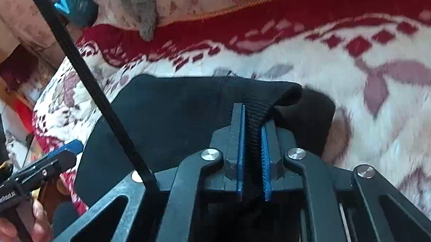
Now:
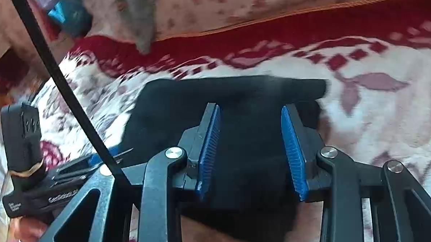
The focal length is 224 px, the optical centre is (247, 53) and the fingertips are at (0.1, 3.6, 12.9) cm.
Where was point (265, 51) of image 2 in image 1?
[273, 33]
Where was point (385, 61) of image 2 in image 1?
[416, 45]
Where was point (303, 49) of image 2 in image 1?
[316, 30]
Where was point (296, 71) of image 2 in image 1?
[309, 58]
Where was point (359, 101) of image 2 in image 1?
[388, 98]
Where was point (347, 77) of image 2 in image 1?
[372, 65]
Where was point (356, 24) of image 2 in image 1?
[378, 0]
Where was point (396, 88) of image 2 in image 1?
out of view
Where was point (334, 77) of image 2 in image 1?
[356, 65]
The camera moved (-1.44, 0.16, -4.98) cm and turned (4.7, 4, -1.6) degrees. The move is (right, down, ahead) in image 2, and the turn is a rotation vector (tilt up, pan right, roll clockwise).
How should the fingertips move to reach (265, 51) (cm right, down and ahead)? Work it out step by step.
In image 1: (273, 33)
Lens distortion: small
Without the rotation = (273, 33) rotated by (-4.7, -4, 1.6) degrees = (257, 52)
Parallax in x = 257 - 265 = -8 px, too small to triangulate
Depth by eye ≈ 35.4 cm
Right of the camera ≈ 2.8 cm
Down from the camera ≈ -0.5 cm
Offset = (right, down, depth) - fingertips = (2.8, -0.5, 35.4) - (0.1, 3.6, 12.9) = (2.7, -4.1, 22.5) cm
Would the fingertips close on that exact spot? no
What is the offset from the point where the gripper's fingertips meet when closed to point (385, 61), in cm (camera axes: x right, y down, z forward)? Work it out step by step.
In image 1: (416, 45)
Lens distortion: too large to triangulate
Depth by eye ≈ 22.7 cm
Right of the camera ≈ 16.3 cm
Down from the camera ≈ 0.8 cm
Offset = (right, down, depth) - fingertips = (16.3, 0.8, 22.7) - (0.1, 3.6, 12.9) = (16.2, -2.8, 9.8) cm
Would the fingertips close on that exact spot? no
